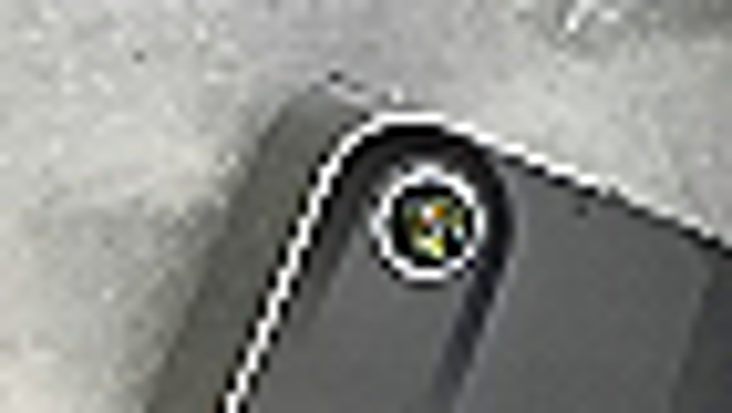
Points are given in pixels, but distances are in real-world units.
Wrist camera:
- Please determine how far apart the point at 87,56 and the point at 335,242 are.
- 361 mm
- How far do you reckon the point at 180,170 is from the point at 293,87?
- 106 mm
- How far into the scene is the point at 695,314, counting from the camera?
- 509 mm
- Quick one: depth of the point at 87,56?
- 747 mm
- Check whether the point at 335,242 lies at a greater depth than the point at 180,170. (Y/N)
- N
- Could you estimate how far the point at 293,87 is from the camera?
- 768 mm
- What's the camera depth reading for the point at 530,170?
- 491 mm
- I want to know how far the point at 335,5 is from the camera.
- 772 mm
